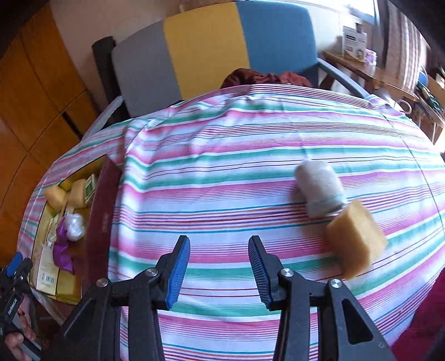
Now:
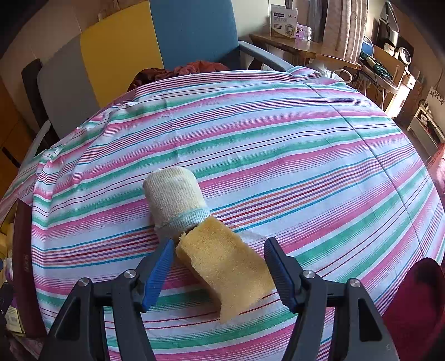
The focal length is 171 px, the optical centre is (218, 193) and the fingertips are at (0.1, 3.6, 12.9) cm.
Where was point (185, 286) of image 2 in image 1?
[321, 253]
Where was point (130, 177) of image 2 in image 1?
[265, 161]
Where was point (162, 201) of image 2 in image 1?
[321, 183]
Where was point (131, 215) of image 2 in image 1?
[271, 192]
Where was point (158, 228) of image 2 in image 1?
[314, 203]
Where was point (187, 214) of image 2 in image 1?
[338, 195]
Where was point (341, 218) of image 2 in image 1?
[407, 222]
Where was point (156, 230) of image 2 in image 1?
[310, 205]
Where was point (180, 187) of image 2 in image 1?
[331, 175]
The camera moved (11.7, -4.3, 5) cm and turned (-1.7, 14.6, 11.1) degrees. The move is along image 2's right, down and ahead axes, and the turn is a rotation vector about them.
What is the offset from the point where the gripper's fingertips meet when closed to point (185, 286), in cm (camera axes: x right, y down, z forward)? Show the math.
In image 1: (321, 253)
Lens distortion: too large to triangulate
Depth: about 14.3 cm
Right of the camera: about -3.2 cm
Down from the camera: about 8.8 cm
From the fingertips = (right, down, depth) - fingertips = (-3.2, 8.8, 14.3) - (0.1, 3.6, 12.9) = (-3.3, 5.2, 1.4) cm
If I closed now, would that point be between the fingertips? no
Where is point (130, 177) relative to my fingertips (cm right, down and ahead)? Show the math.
In image 1: (265, 161)
Lens distortion: too large to triangulate
Depth: about 21.1 cm
Right of the camera: about -12.0 cm
Down from the camera: about -2.2 cm
From the fingertips = (right, down, depth) - fingertips = (-12.0, -2.2, 21.1) - (0.1, 3.6, 12.9) = (-12.1, -5.8, 8.2) cm
If I closed now, would that point be between the fingertips? no
